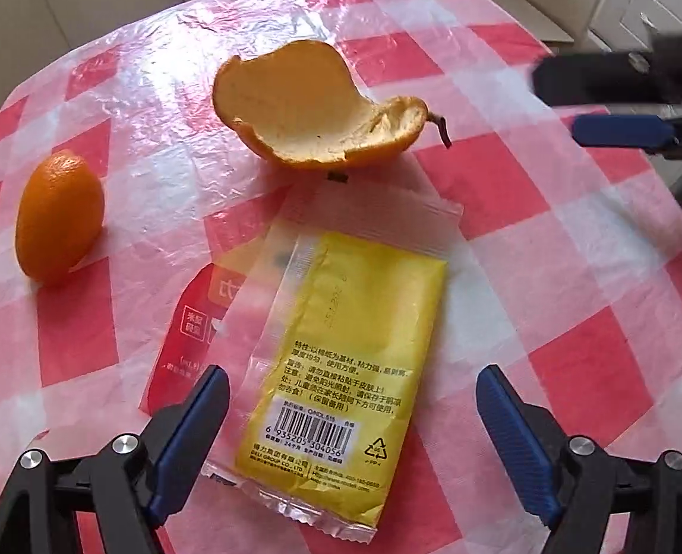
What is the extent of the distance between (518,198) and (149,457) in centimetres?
18.4

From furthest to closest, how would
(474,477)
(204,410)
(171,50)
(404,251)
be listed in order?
(171,50)
(404,251)
(474,477)
(204,410)

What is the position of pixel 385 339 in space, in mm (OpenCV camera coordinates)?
(16, 23, 133)

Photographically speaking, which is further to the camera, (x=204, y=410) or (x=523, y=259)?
(x=523, y=259)

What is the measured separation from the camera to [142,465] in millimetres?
68

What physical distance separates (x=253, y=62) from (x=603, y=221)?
0.658 feet

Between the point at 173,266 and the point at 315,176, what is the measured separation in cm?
7.9

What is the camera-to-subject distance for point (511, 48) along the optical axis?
21.8 centimetres

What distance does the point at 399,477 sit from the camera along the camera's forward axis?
11.9cm

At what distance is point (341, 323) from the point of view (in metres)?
0.14

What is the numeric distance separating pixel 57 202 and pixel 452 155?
204 mm

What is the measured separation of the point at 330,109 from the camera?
16.7 centimetres

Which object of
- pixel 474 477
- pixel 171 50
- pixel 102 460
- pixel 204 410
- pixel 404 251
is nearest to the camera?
pixel 102 460

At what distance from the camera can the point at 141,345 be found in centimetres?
14.0

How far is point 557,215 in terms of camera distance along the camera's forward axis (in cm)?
16.1

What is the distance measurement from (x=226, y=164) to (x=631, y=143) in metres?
0.21

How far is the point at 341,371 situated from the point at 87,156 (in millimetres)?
204

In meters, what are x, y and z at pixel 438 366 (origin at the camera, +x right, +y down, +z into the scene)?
(0.037, 0.035, 0.135)

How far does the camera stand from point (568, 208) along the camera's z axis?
0.534 ft

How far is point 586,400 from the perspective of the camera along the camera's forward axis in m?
0.12

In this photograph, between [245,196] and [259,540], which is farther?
[245,196]

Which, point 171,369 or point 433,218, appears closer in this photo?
point 171,369

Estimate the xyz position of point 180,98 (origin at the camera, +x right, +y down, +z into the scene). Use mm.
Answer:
(-103, -113, 198)
